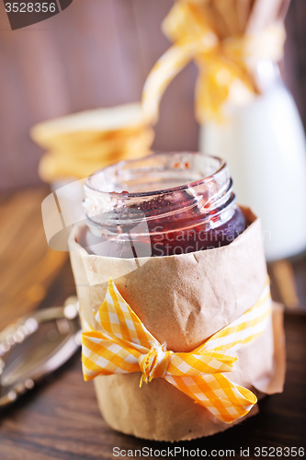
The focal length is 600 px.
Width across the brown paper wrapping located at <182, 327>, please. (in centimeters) 9.8 centimeters
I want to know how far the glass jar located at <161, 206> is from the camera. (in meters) 0.246 meters
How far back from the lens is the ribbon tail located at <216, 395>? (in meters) 0.250 meters
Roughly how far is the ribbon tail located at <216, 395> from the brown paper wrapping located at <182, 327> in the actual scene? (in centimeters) 3.2 centimeters
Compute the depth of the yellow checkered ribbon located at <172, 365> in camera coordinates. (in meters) 0.247 meters
